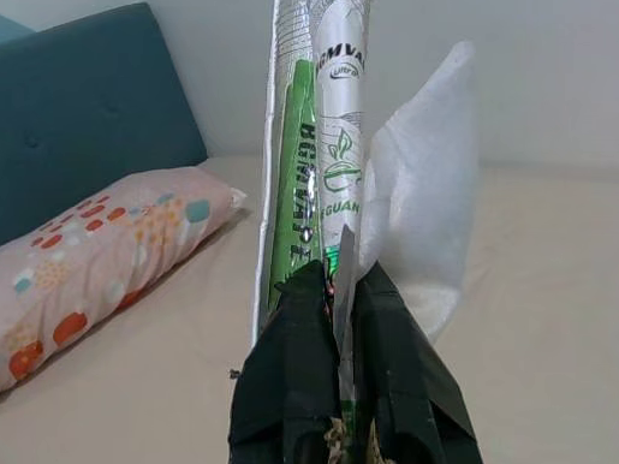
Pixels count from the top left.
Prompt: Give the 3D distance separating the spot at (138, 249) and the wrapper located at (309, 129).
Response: 30.1 inches or so.

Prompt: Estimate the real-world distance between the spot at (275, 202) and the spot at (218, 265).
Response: It's about 30.2 inches.

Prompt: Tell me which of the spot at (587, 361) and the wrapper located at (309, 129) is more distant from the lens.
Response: The spot at (587, 361) is the farther one.

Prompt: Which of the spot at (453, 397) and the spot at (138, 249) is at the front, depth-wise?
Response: Looks like the spot at (453, 397).

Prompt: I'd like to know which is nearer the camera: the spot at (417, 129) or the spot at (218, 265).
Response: The nearer one is the spot at (417, 129).

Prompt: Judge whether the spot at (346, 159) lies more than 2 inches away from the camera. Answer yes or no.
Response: Yes

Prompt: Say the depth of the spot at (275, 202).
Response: Around 5.0 inches.

